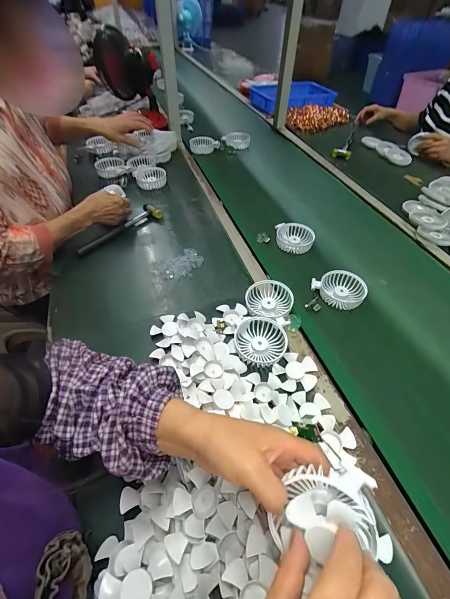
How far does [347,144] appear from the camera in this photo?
1175 mm

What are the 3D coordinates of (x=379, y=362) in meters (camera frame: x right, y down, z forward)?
(0.283, 0.116, 0.548)

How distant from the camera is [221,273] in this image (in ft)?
2.17

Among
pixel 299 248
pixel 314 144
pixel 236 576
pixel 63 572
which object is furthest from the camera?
pixel 314 144

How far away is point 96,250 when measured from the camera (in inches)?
27.76

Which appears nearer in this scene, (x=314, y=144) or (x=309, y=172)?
(x=309, y=172)

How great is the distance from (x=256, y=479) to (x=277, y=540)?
76 mm

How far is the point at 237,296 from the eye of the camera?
0.61 m

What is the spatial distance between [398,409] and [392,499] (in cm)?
16.4

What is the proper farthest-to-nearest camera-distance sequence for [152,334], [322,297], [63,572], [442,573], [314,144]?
[314,144] → [322,297] → [152,334] → [442,573] → [63,572]

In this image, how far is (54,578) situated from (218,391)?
0.25 m

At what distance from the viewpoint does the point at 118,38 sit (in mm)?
1129

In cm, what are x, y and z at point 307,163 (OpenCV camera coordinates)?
(31.0, -51.1, 112.4)

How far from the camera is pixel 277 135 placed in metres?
1.37

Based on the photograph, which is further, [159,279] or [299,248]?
[299,248]

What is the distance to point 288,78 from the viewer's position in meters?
1.20

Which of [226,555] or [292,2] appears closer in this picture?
[226,555]

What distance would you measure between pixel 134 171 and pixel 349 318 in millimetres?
795

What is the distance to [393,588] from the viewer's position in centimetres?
20.0

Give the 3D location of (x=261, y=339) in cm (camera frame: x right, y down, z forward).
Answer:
(6.4, 7.0, 52.7)

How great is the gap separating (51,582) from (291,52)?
4.909 feet

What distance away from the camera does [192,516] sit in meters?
0.34

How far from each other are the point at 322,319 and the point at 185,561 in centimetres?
43.6
